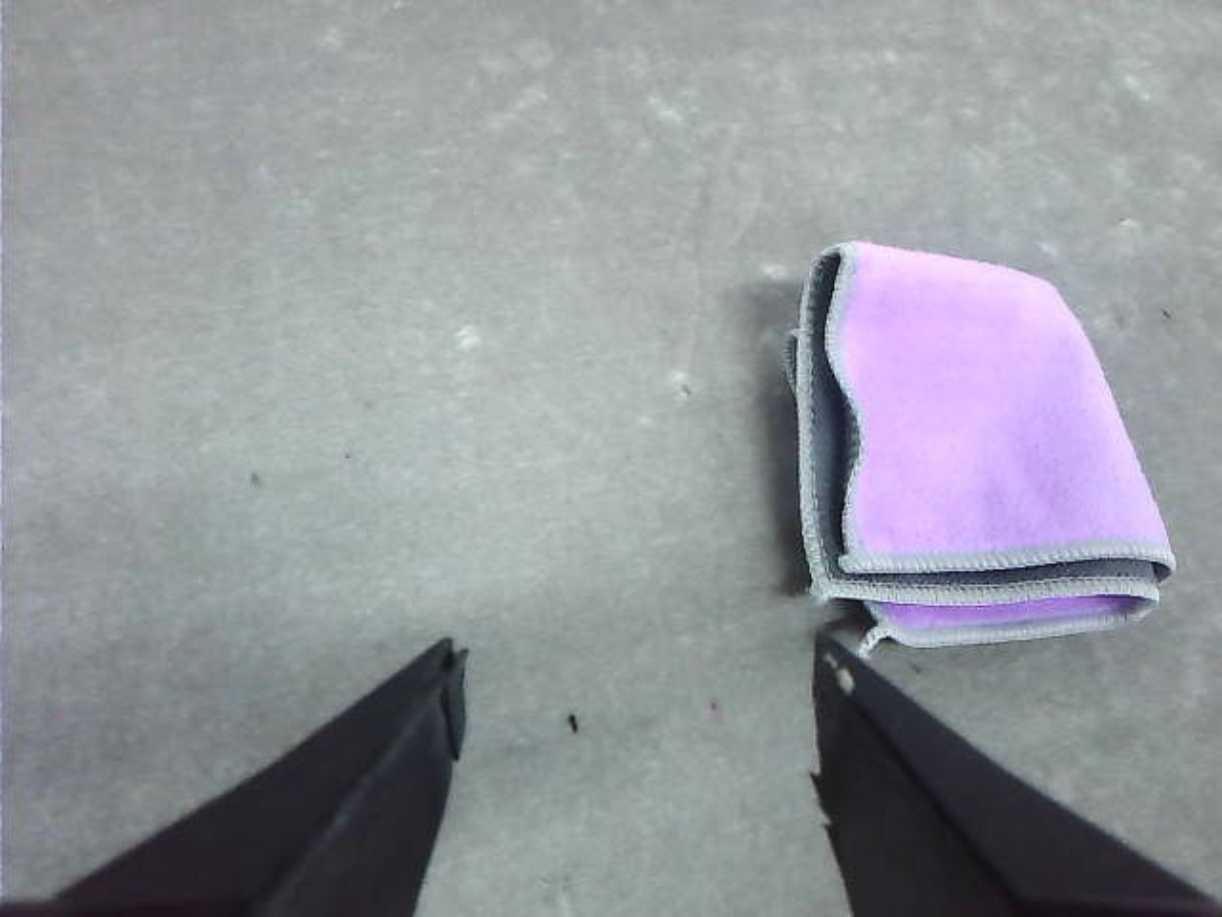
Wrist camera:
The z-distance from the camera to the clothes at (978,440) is 30.7 centimetres.
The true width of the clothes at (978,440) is 11.4 centimetres.
